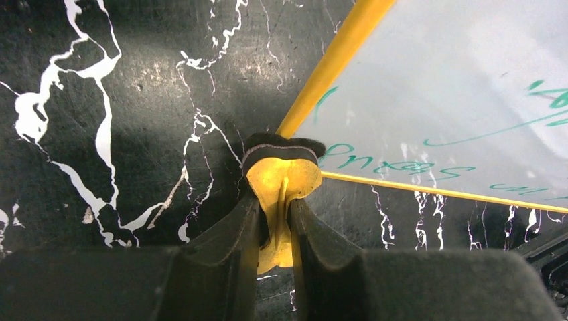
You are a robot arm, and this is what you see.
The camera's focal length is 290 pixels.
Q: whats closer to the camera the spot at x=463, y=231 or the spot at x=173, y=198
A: the spot at x=173, y=198
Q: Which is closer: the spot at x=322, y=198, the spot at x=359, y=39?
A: the spot at x=359, y=39
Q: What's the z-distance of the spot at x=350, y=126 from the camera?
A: 0.12 m
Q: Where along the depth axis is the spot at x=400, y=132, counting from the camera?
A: 0.12 m
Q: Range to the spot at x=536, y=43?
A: 0.08 m
